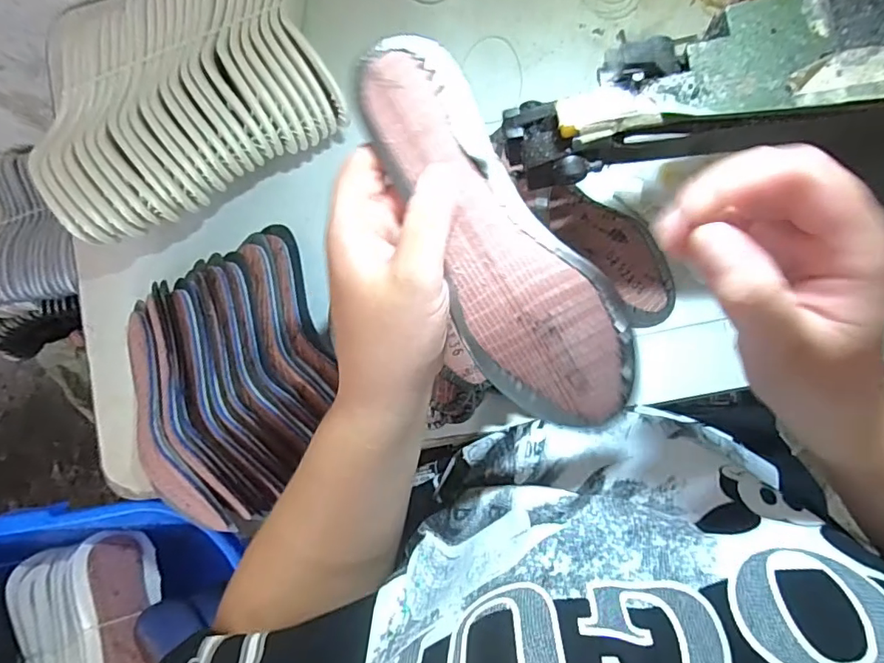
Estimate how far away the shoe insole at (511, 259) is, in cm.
25.9
